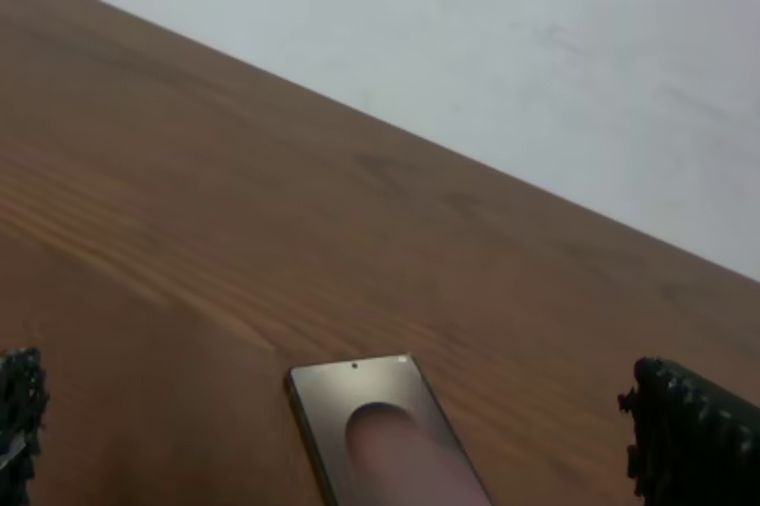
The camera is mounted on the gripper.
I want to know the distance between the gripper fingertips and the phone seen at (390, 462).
8.4 inches
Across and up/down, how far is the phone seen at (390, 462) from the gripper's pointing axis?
right 0.7 inches / down 6.7 inches
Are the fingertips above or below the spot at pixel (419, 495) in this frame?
above
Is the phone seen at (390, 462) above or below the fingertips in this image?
below
